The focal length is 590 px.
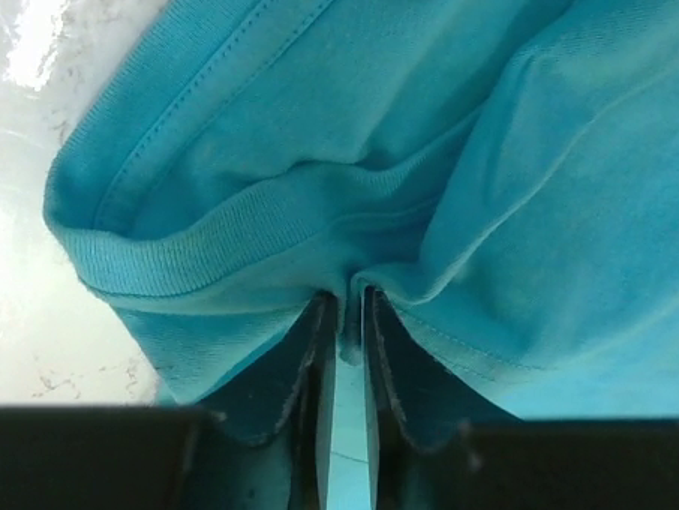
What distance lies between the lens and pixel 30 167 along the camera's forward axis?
133mm

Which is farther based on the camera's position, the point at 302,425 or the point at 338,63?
the point at 338,63

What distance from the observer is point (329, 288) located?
15.1 cm

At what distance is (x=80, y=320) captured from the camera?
0.164 meters

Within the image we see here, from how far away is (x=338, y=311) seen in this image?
0.492ft

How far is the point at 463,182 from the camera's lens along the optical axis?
13.6cm

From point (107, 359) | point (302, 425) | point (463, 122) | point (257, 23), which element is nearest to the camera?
point (302, 425)

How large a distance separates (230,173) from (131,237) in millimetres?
28

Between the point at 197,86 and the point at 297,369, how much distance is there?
63 millimetres

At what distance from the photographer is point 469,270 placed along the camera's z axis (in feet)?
0.521

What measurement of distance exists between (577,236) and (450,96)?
52 millimetres

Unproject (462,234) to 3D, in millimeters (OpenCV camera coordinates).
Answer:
(29, -5, 136)

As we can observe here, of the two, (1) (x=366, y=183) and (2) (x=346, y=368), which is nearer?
(1) (x=366, y=183)

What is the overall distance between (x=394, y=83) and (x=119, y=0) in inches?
2.29

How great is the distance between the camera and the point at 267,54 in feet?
0.393

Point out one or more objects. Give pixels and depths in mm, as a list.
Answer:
- collar (225, 36): 116 mm

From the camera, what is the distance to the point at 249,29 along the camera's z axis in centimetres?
11.5

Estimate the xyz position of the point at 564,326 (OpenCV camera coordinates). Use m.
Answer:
(0.059, 0.019, 0.154)
